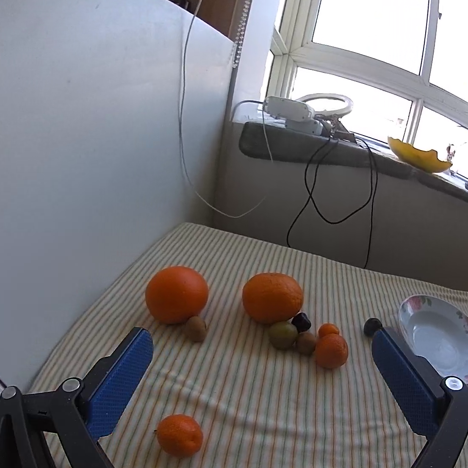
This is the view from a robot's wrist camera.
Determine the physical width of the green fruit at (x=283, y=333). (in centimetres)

I'd say 3.3 centimetres.

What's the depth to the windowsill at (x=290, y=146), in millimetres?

568 millimetres.

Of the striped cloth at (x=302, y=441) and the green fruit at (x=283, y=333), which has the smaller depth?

The striped cloth is the nearer one.

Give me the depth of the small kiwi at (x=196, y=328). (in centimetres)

Roughly 26.9 centimetres.

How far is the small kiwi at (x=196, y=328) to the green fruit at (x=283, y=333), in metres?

It's about 0.096 metres.

